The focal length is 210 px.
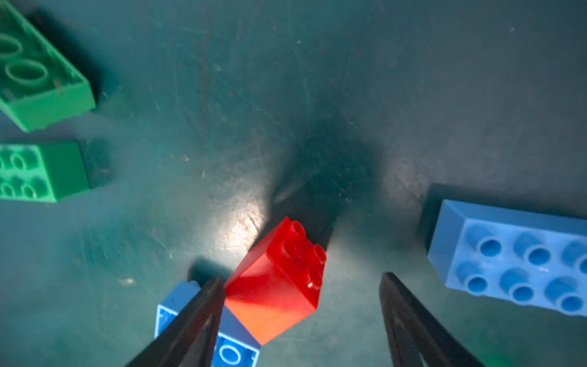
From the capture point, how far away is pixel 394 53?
0.091 m

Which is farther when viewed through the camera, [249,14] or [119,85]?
[119,85]

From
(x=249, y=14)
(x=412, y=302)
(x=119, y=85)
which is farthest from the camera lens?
(x=119, y=85)

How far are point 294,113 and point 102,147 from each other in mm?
124

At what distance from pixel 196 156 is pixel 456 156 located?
0.135 metres

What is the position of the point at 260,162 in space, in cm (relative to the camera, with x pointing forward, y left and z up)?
(11.3, 1.8, 0.5)

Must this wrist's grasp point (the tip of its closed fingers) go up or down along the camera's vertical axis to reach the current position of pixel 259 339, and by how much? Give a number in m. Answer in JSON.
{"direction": "down", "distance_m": 0.029}

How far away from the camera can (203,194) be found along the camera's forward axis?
12.5cm

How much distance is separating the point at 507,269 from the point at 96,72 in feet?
0.732

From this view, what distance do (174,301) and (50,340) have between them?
0.187 m

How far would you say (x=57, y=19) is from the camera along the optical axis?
11.4cm

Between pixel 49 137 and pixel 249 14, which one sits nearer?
pixel 249 14

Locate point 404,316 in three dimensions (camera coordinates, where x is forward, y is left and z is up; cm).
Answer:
(7.1, -3.9, -4.7)

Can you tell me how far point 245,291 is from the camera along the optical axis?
0.095 metres

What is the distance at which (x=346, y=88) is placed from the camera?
9.7cm

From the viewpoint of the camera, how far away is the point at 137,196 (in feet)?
0.438

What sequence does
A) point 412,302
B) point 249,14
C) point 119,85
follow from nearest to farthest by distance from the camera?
1. point 412,302
2. point 249,14
3. point 119,85

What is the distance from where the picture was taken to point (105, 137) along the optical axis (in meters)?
0.127

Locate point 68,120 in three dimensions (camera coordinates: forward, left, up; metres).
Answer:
(0.129, 0.142, 0.030)

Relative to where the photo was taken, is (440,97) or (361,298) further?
(361,298)

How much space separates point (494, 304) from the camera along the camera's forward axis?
0.111 m

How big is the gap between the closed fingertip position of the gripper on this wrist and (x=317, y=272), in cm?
1.4

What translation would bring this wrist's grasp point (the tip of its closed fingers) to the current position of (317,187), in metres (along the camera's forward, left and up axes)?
(0.017, -0.014, 0.043)

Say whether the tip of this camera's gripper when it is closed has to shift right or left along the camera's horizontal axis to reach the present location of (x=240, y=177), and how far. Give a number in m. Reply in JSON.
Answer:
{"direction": "left", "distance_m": 0.029}

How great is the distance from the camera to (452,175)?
0.099 metres

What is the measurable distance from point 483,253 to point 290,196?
0.284ft

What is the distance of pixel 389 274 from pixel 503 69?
3.71 inches
